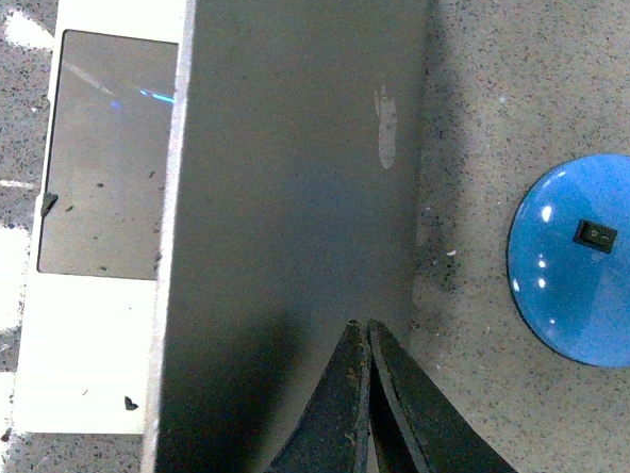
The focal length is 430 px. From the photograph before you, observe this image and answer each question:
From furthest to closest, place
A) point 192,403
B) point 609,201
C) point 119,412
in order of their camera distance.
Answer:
1. point 609,201
2. point 119,412
3. point 192,403

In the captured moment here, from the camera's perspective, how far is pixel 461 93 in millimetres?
274

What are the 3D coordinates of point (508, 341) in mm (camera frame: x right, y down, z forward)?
(124, 68, 269)

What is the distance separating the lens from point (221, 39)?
74 mm

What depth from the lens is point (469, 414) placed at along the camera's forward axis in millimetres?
263

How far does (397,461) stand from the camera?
0.076 meters

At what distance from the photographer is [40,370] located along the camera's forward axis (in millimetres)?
228

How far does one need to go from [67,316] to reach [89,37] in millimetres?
157

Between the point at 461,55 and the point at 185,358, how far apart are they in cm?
27.4

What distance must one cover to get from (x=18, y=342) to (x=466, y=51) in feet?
1.047

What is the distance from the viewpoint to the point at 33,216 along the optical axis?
233mm

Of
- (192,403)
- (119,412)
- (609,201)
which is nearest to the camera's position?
(192,403)

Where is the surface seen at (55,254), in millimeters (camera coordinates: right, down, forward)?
(-142, 10, 232)

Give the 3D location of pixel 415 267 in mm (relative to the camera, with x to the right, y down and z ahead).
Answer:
(62, 19, 262)

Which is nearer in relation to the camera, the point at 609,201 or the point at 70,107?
the point at 70,107

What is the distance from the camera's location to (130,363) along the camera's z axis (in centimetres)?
23.4

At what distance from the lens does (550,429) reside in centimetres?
27.1

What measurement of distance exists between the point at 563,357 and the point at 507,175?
12.6 cm

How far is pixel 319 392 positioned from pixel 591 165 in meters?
0.275

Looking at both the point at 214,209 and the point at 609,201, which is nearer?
the point at 214,209

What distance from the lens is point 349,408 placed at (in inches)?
2.76

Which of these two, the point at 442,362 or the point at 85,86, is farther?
the point at 442,362

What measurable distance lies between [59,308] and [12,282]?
2.9cm
